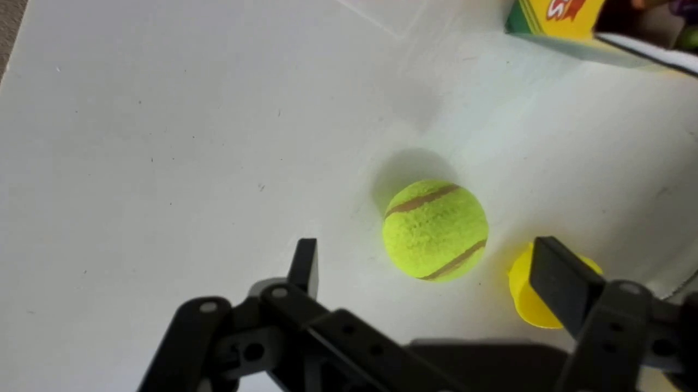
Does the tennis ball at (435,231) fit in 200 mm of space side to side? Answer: yes
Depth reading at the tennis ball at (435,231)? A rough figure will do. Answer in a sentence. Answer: I'd say 228 mm.
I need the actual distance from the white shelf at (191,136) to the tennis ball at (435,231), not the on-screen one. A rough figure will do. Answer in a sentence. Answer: It comes to 160 mm.
